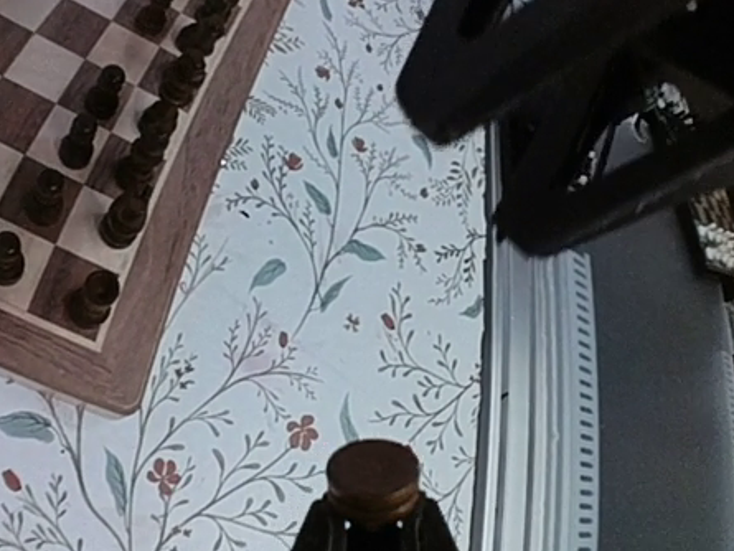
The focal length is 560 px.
Of the point at <136, 400> and the point at <249, 150>, which sits deeper in the scene? the point at <249, 150>
depth of the point at <14, 533> approximately 17.9 centimetres
From this vantage point, how far off is the point at <526, 327>? approximately 40.0 centimetres
how far the point at <14, 533> from the point at <136, 400> approximately 7.9 centimetres
Which is further into the scene, the point at <662, 416> or the point at <538, 88>? the point at <662, 416>
If I'm looking through this camera, how far away is the point at <174, 411>? approximately 23.8 centimetres
The point at <526, 327> is how far from the point at <662, 416>? approximately 21.3 centimetres
